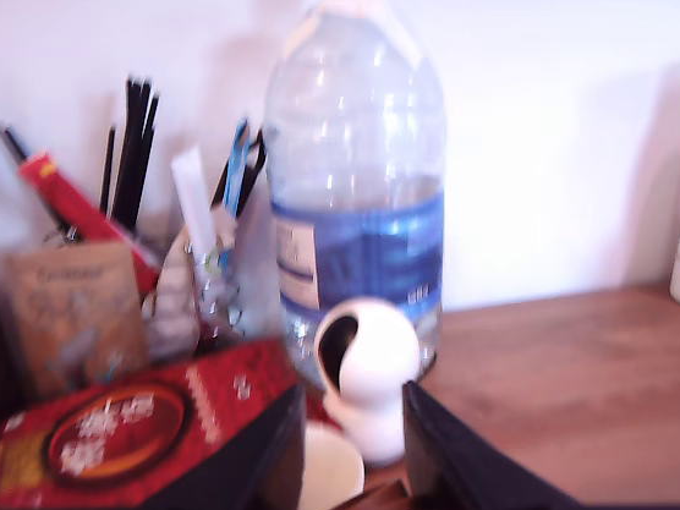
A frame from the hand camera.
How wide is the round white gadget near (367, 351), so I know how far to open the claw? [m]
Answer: 0.061 meters
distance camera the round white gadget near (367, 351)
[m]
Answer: 0.371 meters
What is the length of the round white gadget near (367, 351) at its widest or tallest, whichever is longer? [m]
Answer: 0.117 meters
